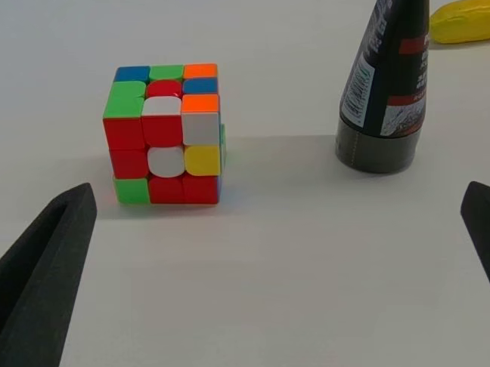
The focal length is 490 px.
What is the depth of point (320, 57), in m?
0.41
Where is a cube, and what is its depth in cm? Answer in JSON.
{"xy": [162, 112], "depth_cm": 23.1}
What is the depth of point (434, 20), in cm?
40.8
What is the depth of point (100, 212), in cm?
26.4
